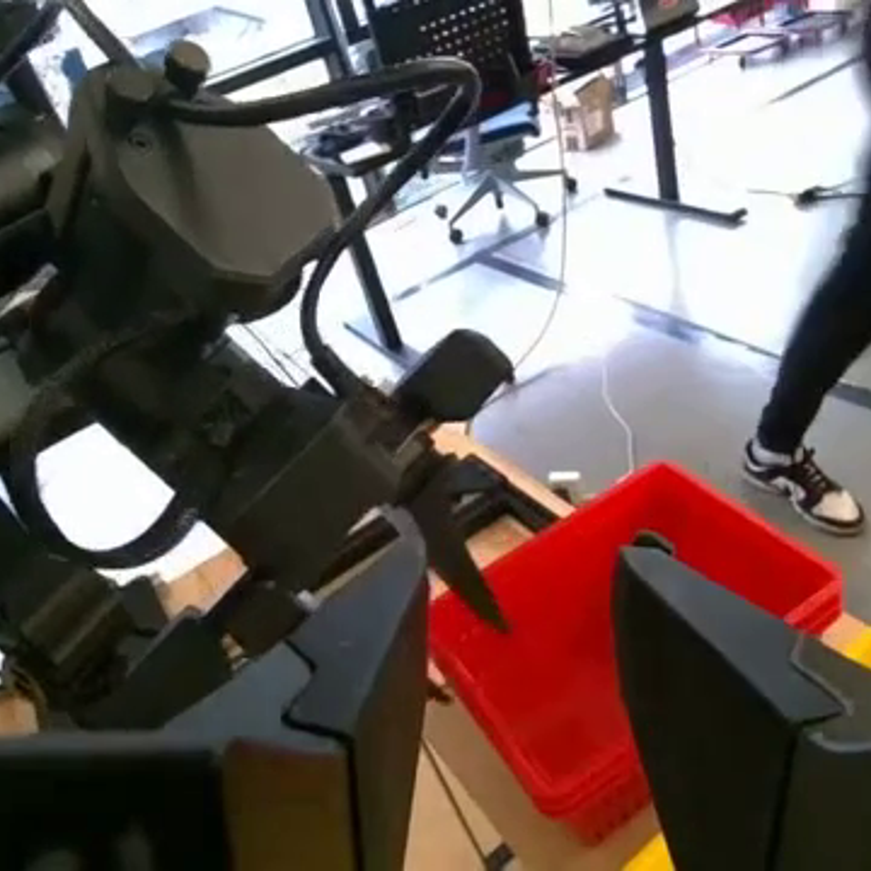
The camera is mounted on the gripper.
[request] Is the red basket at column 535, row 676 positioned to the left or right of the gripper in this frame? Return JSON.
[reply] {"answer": "right"}
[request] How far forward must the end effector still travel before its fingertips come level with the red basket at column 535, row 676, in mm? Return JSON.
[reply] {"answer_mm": 274}
